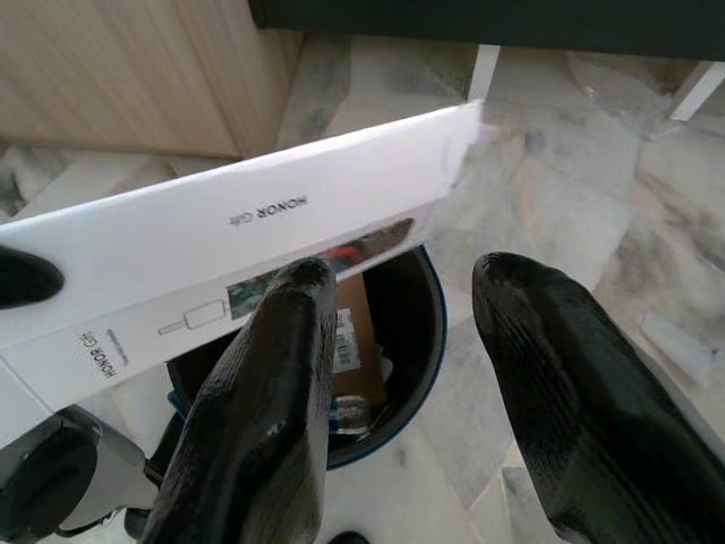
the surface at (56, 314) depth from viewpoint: 22.9 cm.
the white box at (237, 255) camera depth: 26.5 cm.
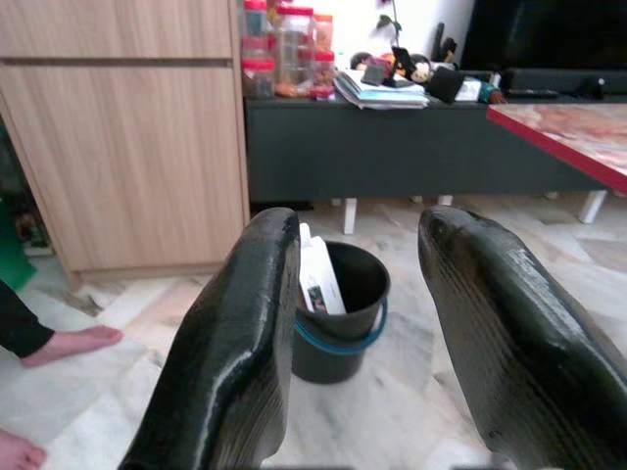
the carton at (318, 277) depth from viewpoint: 102.6 cm.
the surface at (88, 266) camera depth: 122.7 cm.
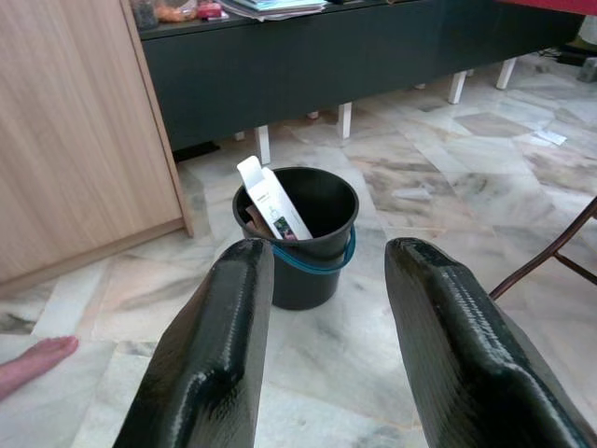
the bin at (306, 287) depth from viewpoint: 89.4 cm.
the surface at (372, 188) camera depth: 136.7 cm.
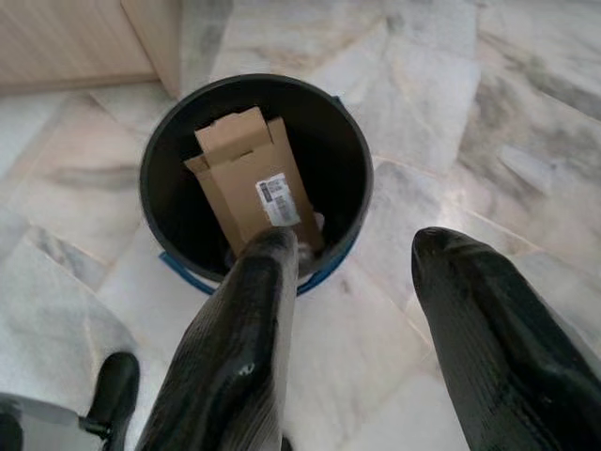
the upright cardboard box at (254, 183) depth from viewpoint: 59.9 cm.
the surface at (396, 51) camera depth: 87.3 cm.
